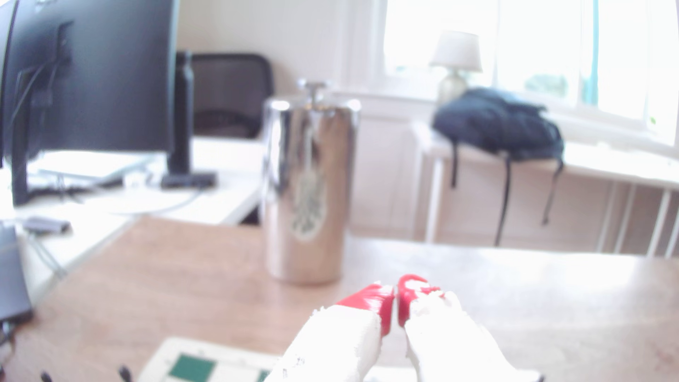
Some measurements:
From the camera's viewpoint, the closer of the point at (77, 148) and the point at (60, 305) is the point at (60, 305).
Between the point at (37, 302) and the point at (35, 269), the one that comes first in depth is the point at (37, 302).
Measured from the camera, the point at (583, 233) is 174.5 cm away.
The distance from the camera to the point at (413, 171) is 172.0 cm.
